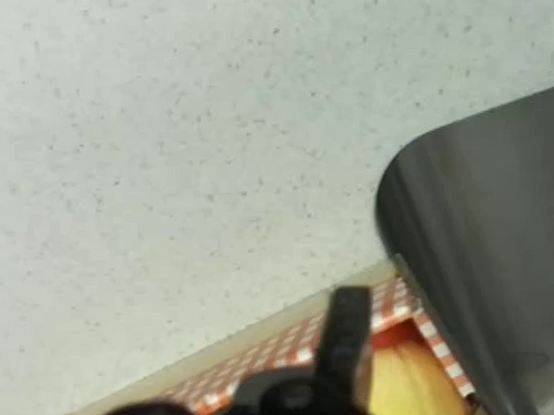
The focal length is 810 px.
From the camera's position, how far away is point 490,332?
40.8 centimetres

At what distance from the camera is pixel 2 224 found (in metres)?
0.428

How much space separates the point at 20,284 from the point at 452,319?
0.218m

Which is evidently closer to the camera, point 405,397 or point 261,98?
point 405,397

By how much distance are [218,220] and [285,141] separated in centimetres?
5.3

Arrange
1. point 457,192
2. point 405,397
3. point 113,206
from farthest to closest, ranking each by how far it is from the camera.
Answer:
point 113,206 → point 457,192 → point 405,397

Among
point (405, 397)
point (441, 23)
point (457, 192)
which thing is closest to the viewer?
point (405, 397)

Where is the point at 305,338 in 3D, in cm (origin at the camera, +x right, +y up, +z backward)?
(1.2, -5.3, -33.2)

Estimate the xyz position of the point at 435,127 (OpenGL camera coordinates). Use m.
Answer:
(0.074, 0.038, -0.375)

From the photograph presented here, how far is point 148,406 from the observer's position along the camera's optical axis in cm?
11.4

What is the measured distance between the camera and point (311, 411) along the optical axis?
0.114m

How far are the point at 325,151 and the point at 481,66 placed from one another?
0.272 ft

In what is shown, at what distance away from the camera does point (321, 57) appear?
14.64 inches

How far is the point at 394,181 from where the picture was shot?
386 mm

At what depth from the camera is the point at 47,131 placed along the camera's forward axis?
0.406 metres

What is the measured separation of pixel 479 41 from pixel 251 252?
152 millimetres

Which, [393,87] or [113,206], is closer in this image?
[393,87]

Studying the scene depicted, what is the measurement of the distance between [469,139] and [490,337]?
0.108m

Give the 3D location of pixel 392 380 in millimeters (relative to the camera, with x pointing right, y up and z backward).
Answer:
(45, -67, -314)

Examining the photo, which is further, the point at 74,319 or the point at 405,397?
the point at 74,319

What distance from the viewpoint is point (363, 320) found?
142mm

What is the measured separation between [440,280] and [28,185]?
0.667 feet

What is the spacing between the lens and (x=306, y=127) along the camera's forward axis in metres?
0.385
